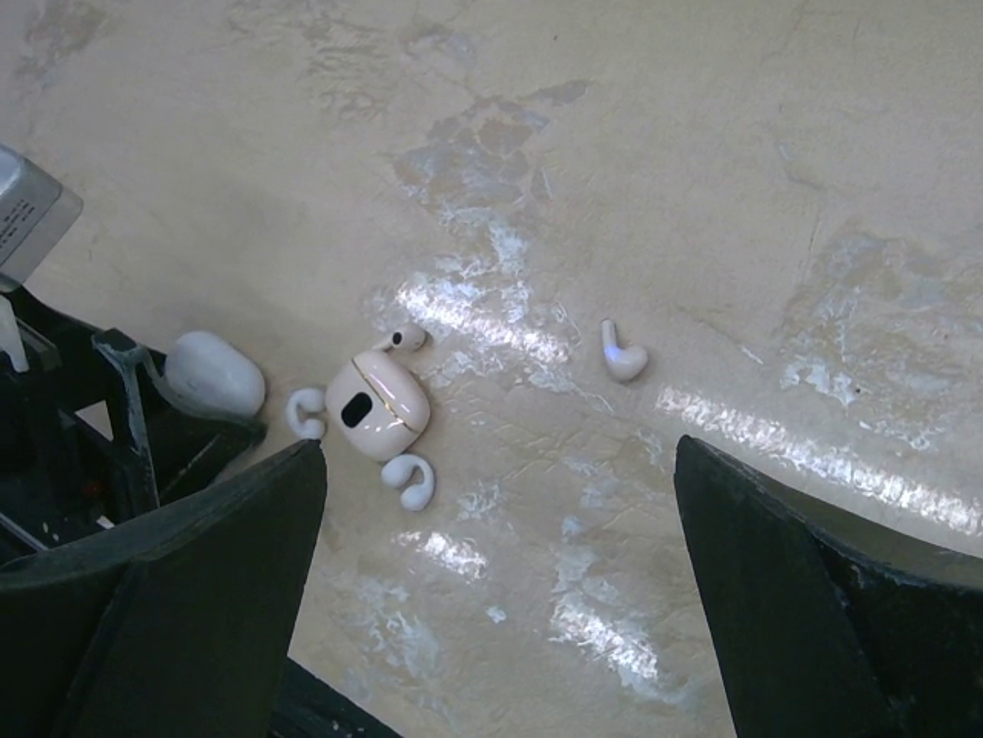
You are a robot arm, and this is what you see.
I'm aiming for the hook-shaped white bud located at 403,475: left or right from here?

Left

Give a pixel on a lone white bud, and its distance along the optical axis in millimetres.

622,354, 273 millimeters

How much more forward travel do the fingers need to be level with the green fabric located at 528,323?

No green fabric visible

